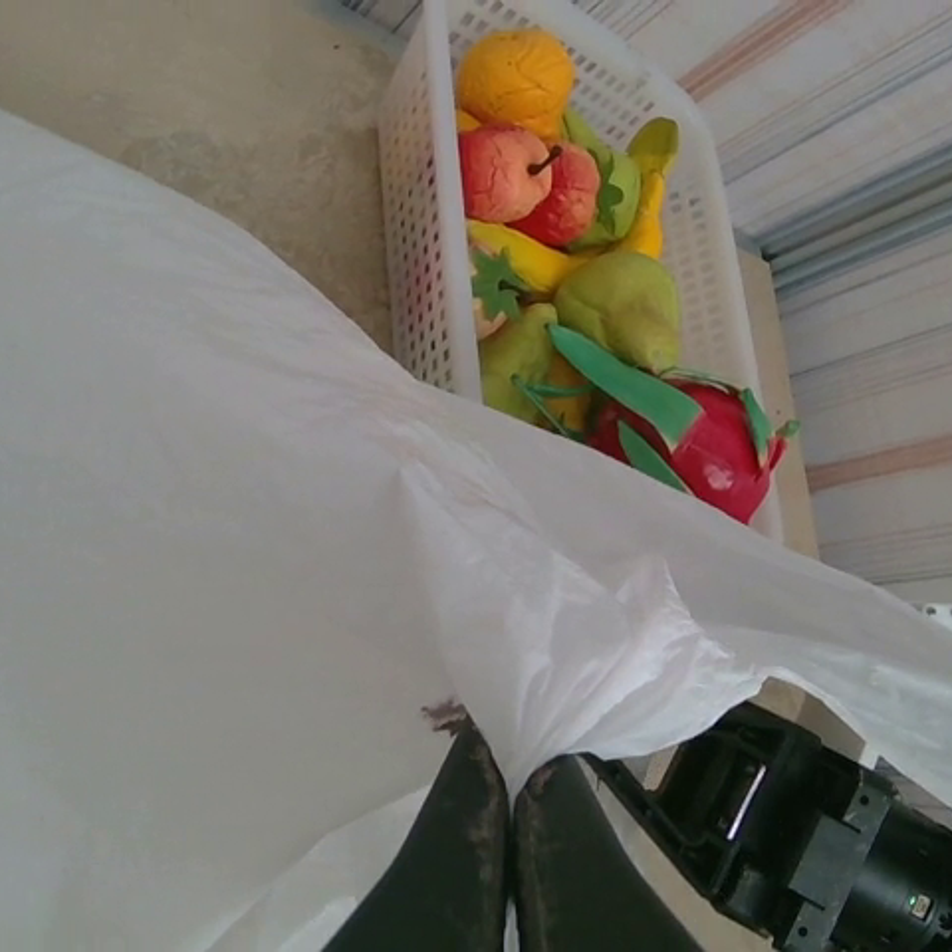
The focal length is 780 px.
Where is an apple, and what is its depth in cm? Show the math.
Location: (506, 159)
Edges: (509, 127), (509, 221)
Size in pixels = 221 − 127 = 94 px
Physical size ≈ 4.5 cm
Distance from the camera = focal length × physical size ÷ size in pixels = 780 × 4.5 ÷ 94 = 37.3 cm
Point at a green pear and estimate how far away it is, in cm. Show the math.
Location: (619, 298)
Edges: (575, 272), (679, 333)
Size in pixels = √((679 − 575)² + (333 − 272)²) = 121 px
Physical size ≈ 6.8 cm
Distance from the camera = focal length × physical size ÷ size in pixels = 780 × 6.8 ÷ 121 = 43.8 cm
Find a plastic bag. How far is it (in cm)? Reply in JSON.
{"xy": [193, 550], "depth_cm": 25.9}
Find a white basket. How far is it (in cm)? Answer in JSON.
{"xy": [619, 90], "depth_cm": 51.8}
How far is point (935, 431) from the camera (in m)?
0.754
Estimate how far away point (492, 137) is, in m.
0.380
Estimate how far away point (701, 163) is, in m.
0.545
